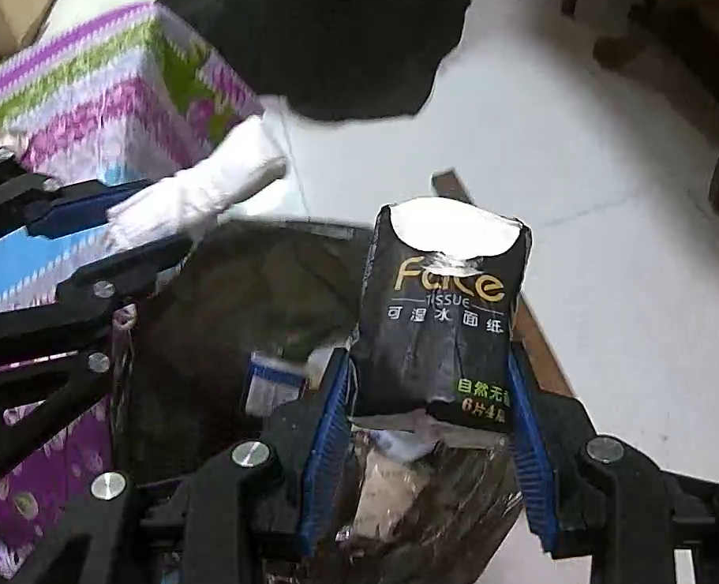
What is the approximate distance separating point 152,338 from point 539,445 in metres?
0.27

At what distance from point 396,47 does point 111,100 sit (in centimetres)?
82.6

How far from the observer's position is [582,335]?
73.3 cm

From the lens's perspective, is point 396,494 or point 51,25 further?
point 51,25

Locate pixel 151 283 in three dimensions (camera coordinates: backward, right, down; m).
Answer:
(-0.152, -0.070, -0.001)

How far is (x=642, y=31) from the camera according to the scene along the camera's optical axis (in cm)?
83.6

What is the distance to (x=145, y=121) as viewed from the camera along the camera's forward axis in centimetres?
39.0

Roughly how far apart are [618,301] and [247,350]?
0.64 metres

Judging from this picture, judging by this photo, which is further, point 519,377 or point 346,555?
point 346,555

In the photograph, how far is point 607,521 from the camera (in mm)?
61

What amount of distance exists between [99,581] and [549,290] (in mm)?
811

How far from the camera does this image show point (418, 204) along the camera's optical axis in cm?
12.9

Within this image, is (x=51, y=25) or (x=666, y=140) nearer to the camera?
(x=666, y=140)

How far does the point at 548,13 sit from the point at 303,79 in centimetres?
75.3

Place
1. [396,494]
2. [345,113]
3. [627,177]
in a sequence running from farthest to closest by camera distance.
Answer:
1. [345,113]
2. [627,177]
3. [396,494]

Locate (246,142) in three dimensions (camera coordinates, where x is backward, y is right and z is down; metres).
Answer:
(-0.187, -0.047, -0.059)

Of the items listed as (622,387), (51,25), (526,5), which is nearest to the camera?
(622,387)

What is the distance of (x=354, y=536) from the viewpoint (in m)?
0.37

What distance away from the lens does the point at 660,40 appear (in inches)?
31.55

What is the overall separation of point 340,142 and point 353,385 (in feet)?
3.08

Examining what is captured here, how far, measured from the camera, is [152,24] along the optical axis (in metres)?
0.43

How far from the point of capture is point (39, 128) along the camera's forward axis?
1.242 feet

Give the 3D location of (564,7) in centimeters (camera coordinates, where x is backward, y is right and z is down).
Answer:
(-112.5, 57.1, -81.5)
